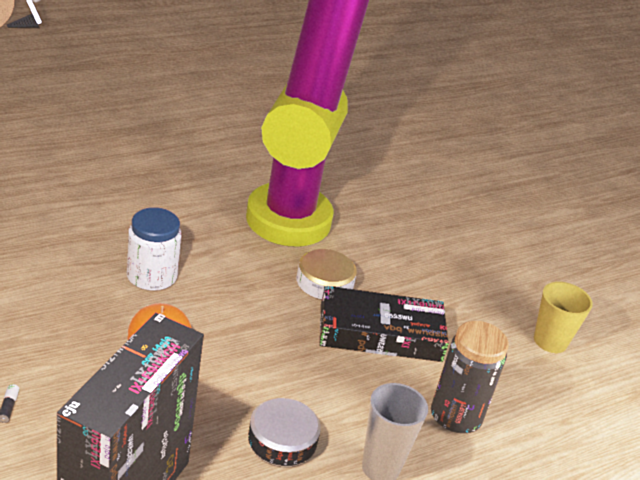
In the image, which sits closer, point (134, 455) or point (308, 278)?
point (134, 455)

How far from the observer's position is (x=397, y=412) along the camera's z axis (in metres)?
1.190

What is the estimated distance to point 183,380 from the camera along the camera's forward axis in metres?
1.044

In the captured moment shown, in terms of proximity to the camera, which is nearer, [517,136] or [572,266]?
[572,266]

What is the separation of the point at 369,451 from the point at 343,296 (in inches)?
11.25

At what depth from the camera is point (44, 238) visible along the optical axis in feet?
4.784

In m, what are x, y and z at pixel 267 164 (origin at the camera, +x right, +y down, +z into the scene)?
(-0.090, -0.129, 1.712)

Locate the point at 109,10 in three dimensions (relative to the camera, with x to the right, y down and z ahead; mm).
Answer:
(-439, -478, 2090)

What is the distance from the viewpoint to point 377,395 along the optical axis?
3.818ft

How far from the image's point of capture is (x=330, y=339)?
4.455ft

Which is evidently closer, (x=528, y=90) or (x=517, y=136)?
(x=517, y=136)

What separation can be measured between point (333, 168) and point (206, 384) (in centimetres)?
57.8

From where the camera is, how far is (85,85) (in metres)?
1.828

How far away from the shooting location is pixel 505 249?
162.1cm

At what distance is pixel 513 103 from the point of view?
2042 millimetres

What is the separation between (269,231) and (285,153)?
0.447 ft

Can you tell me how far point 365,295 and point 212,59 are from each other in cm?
77.5

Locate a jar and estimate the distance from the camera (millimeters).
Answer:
(469, 376), 1213 millimeters
